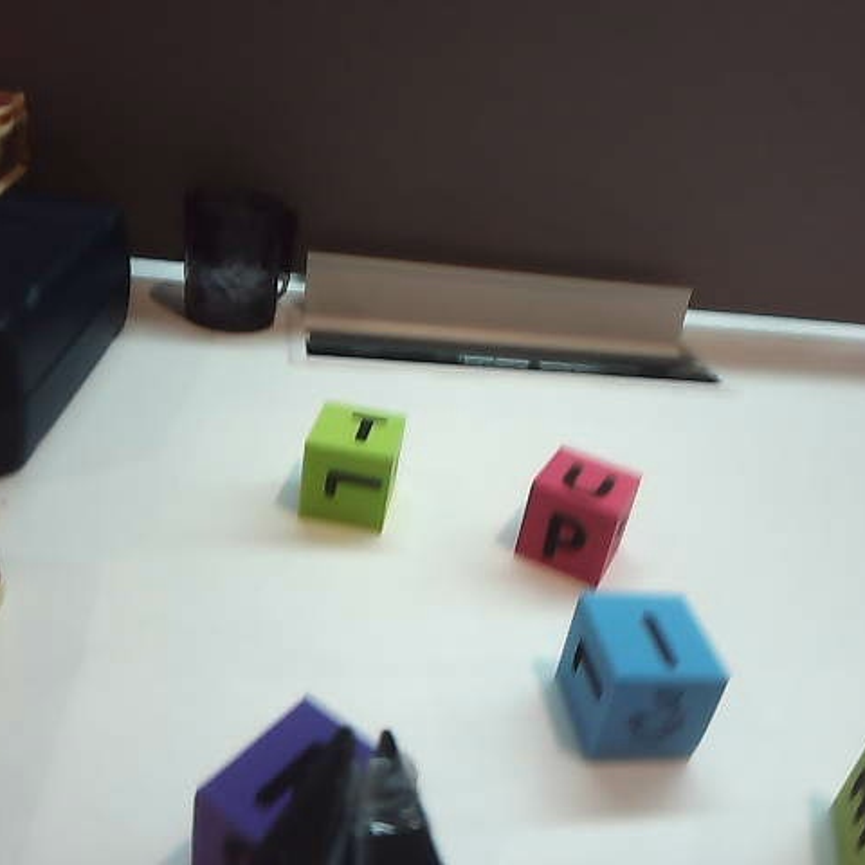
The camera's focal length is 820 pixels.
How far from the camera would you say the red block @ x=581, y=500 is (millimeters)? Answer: 436 mm
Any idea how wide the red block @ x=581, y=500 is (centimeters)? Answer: 5.4 cm
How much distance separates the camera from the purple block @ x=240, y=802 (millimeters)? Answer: 251 mm
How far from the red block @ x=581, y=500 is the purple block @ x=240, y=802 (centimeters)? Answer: 24.2 cm
